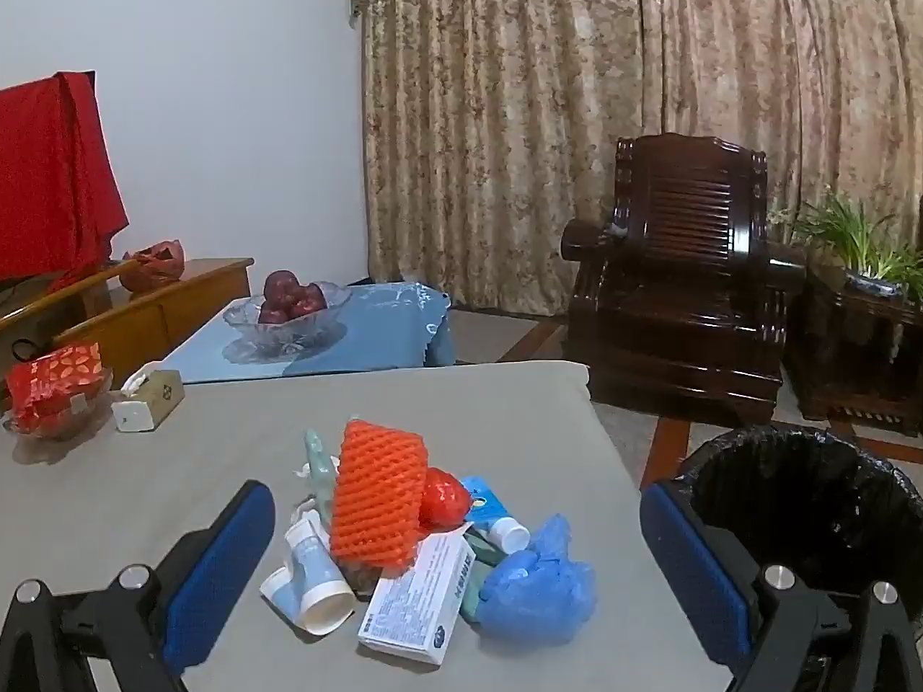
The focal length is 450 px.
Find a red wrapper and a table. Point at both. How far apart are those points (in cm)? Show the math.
Red wrapper: pixel (446, 500), depth ≈ 33.4 cm
Table: pixel (96, 504), depth ≈ 41.0 cm
Offset in the image plane ≈ 46.7 cm
Depth offset = 41.0 - 33.4 = 7.6 cm
Straight-line distance = √(offset in the image plane² + depth offset²) = √(46.7² + 7.6²) = 47.3 cm
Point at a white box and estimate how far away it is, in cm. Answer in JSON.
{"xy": [417, 605], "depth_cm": 28.1}
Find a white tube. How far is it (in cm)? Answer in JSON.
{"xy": [313, 576], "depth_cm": 29.1}
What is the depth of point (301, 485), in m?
0.468
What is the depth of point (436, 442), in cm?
54.2
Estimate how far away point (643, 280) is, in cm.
176.8
